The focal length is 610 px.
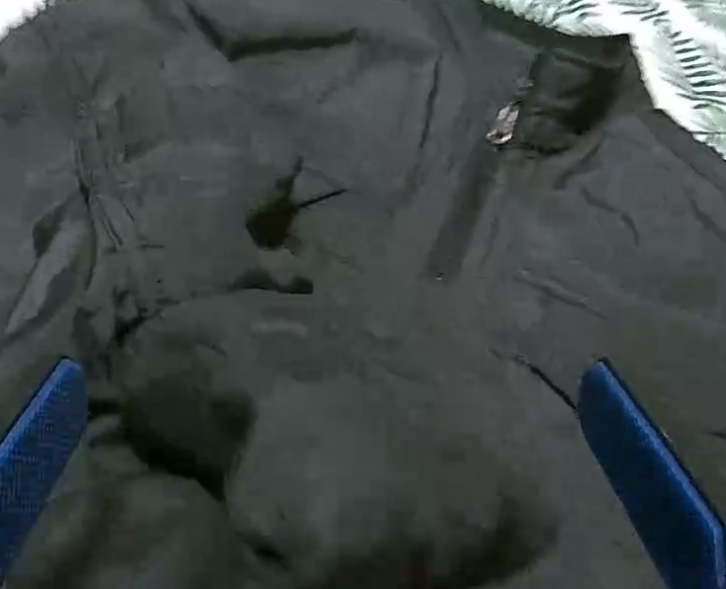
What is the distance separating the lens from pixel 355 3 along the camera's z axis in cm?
36.3

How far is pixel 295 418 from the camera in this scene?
0.215 metres

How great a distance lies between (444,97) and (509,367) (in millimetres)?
170

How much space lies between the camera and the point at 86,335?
0.709 ft

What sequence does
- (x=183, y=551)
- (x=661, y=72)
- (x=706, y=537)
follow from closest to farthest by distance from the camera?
1. (x=706, y=537)
2. (x=183, y=551)
3. (x=661, y=72)

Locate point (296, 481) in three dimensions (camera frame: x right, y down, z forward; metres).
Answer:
(-0.022, 0.064, 0.204)

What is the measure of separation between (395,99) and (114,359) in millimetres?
209

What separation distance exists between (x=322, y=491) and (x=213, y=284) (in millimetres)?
88

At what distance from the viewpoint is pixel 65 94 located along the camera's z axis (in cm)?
26.1

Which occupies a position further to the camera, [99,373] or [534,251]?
[534,251]

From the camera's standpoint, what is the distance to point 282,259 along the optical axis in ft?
0.794

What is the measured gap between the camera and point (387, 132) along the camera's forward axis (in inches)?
12.49

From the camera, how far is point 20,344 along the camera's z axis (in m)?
0.209

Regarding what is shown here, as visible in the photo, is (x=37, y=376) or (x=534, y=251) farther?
(x=534, y=251)

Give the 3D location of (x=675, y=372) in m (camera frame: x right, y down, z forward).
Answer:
(0.149, 0.041, 0.270)

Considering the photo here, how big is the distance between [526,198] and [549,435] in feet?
0.438

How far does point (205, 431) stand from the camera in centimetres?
20.3

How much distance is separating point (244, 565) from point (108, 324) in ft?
0.333

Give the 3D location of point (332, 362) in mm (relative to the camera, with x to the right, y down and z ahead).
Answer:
(-11, 25, 228)

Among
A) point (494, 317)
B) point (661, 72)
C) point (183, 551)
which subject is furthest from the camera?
point (661, 72)

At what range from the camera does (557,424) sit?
0.246 meters

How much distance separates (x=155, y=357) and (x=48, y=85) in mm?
154

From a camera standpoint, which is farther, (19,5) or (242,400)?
(19,5)
